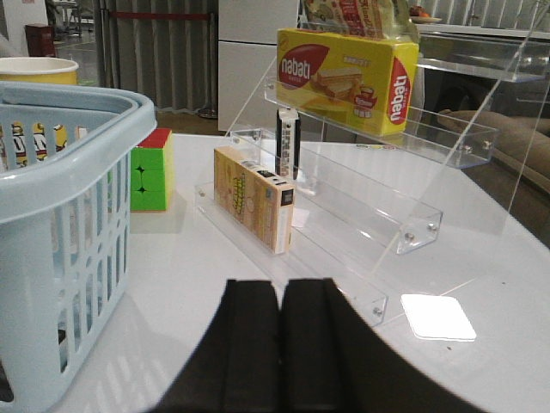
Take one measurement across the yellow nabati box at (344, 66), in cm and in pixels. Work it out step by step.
True span ≈ 9.2 cm
Edges: (339, 122), (348, 35)
Span in the image = √((348 - 339)² + (122 - 35)²) = 87 px
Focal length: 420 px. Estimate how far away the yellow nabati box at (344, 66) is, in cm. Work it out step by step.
Distance = focal length · true span / span in the image = 420 · 9.2 / 87 = 44.4 cm
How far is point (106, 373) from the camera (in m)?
0.327
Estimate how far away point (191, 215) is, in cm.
56.9
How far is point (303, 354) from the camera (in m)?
0.084
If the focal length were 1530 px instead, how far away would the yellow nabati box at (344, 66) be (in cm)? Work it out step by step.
Distance = focal length · true span / span in the image = 1530 · 9.2 / 87 = 161.8 cm
